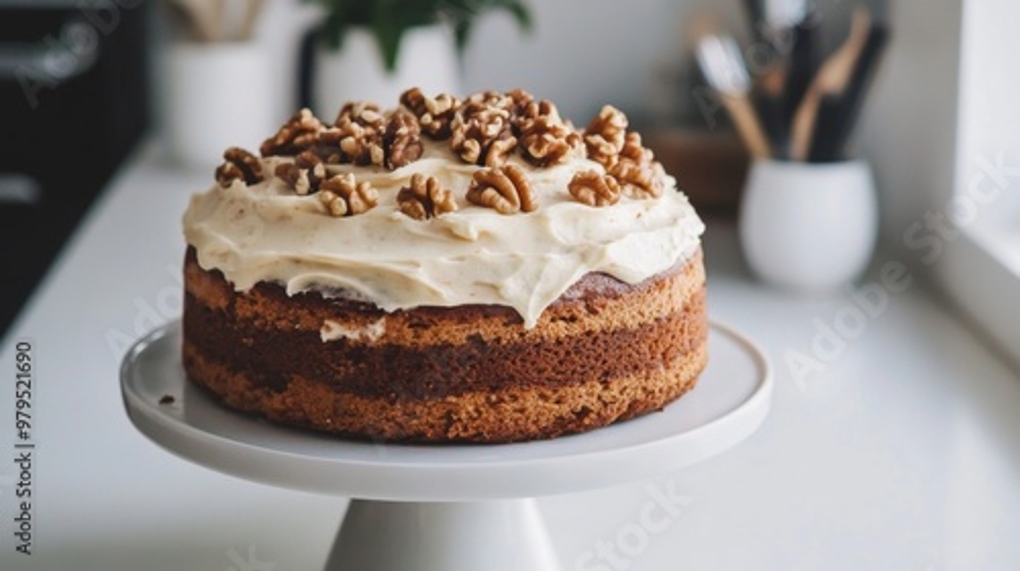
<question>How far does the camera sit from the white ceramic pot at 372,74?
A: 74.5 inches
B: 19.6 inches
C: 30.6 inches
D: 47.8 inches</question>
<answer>A</answer>
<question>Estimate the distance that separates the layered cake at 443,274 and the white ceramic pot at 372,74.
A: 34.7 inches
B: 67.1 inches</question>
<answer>A</answer>
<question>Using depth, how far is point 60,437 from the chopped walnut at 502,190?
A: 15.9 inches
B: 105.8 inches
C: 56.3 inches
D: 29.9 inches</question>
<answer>A</answer>
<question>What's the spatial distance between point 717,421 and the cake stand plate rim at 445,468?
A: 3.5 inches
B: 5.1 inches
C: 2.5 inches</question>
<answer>B</answer>
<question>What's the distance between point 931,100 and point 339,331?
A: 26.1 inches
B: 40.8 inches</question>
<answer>A</answer>
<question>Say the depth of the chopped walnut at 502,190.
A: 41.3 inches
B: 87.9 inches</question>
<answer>A</answer>
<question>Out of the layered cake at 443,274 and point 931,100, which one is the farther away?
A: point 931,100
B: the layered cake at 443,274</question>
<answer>A</answer>
